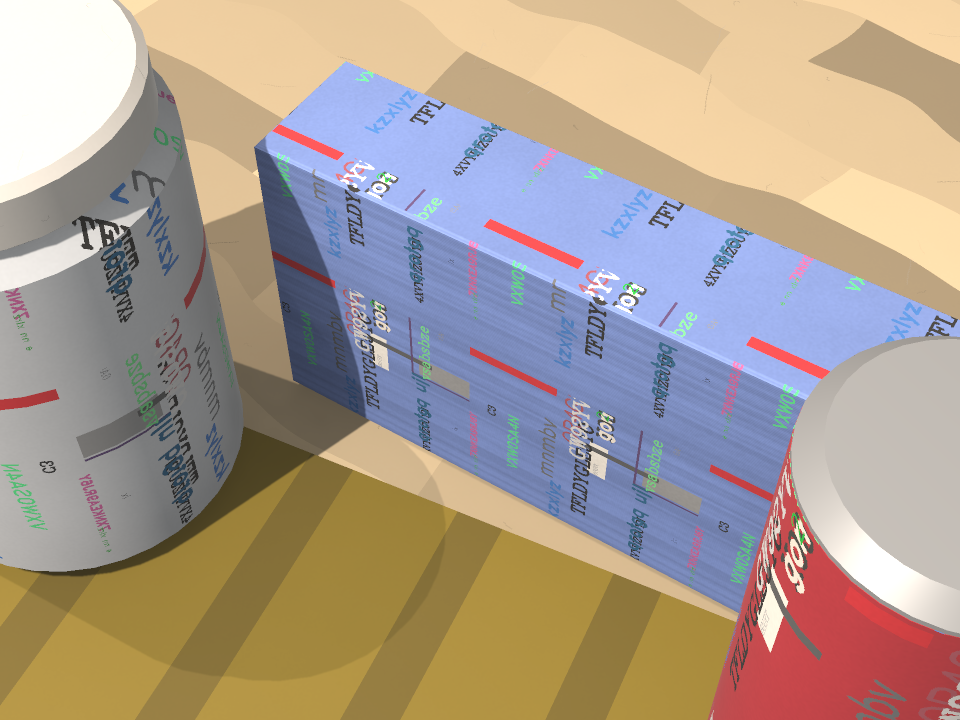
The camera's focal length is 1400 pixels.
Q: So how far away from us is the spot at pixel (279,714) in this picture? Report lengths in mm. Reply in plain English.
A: In camera coordinates, the spot at pixel (279,714) has a depth of 319 mm.
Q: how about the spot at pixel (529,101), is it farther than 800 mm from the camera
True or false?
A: False
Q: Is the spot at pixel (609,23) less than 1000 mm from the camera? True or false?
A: True
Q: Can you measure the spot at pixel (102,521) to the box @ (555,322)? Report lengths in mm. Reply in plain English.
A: The Euclidean distance from the spot at pixel (102,521) to the box @ (555,322) measures 116 mm.
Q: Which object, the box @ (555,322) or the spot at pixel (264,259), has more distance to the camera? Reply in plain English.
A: Of the box @ (555,322) and the spot at pixel (264,259), the one sitting further away is the spot at pixel (264,259).
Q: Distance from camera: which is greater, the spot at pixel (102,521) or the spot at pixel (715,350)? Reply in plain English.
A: Comparing the spot at pixel (715,350) and the spot at pixel (102,521), the more distant object is the spot at pixel (102,521).
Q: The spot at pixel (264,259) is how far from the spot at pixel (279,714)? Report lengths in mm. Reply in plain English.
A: The spot at pixel (279,714) and the spot at pixel (264,259) are 143 mm apart.
